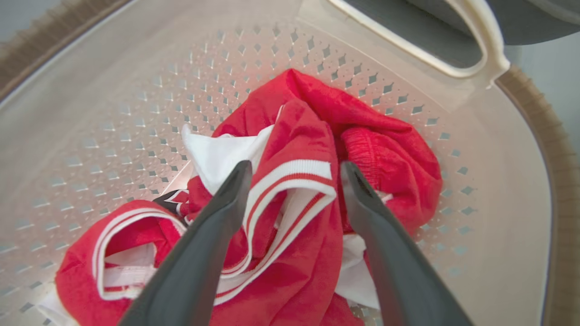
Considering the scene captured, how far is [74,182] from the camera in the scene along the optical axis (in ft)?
0.367

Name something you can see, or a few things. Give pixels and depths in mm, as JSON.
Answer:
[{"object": "clothing", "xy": [385, 149], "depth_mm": 152}]

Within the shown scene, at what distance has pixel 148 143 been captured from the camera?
5.69 inches

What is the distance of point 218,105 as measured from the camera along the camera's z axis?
18.0cm

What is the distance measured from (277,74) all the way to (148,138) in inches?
4.17

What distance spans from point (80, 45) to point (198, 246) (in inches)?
3.82

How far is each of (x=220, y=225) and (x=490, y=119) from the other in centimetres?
15.2

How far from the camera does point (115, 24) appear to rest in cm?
9.3

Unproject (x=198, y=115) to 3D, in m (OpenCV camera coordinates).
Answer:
(-0.070, -0.032, 0.170)

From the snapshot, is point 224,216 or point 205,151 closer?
point 224,216

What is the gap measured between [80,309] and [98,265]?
3.0cm

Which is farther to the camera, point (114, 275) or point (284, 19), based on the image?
point (284, 19)

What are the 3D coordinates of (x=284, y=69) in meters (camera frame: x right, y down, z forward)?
(-0.004, -0.070, 0.177)

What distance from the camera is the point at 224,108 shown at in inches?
7.42

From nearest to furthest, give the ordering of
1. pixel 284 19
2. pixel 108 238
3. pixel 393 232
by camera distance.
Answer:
pixel 393 232 → pixel 108 238 → pixel 284 19

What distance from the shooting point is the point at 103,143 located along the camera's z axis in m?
0.117

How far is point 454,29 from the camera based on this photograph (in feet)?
0.959

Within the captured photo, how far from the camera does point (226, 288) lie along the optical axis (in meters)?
0.128
